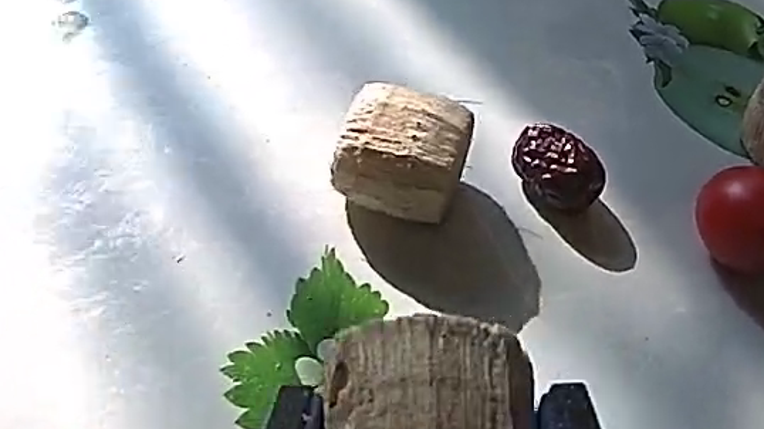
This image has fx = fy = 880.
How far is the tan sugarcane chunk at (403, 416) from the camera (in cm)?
11.4
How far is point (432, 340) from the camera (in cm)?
11.3
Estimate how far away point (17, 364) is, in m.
0.185
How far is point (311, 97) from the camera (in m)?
0.259
